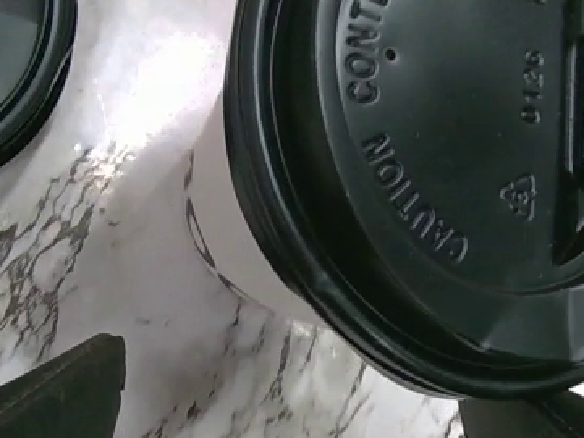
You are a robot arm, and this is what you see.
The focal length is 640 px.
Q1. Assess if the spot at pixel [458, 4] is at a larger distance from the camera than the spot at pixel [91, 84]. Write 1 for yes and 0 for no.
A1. 0

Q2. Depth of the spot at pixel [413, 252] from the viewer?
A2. 82 mm

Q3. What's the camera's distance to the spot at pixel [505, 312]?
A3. 85 mm

